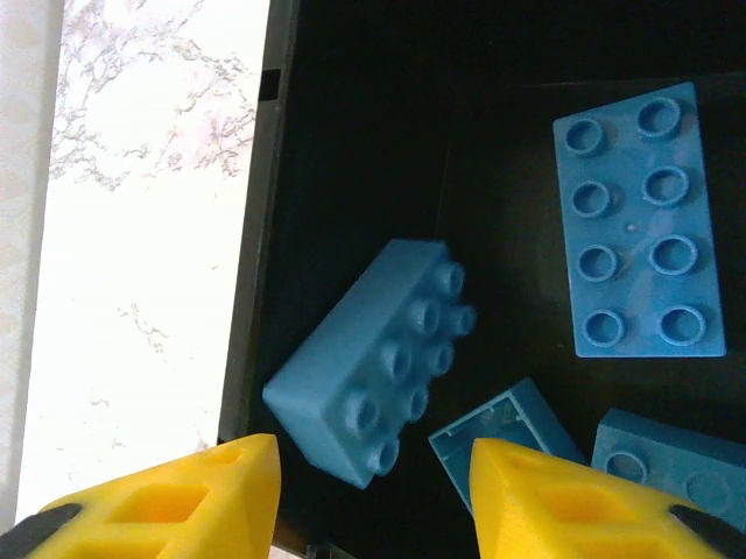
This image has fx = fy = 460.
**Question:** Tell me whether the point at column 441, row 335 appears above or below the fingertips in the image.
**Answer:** above

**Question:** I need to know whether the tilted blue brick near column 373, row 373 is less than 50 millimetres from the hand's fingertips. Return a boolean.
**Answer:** true

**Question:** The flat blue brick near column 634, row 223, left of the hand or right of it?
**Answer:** right

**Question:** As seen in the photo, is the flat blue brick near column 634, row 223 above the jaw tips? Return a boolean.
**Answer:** true

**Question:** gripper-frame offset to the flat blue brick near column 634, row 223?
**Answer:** 63 millimetres to the right / 39 millimetres up / 38 millimetres forward

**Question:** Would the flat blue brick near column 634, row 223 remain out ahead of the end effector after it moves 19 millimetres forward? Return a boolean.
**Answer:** true

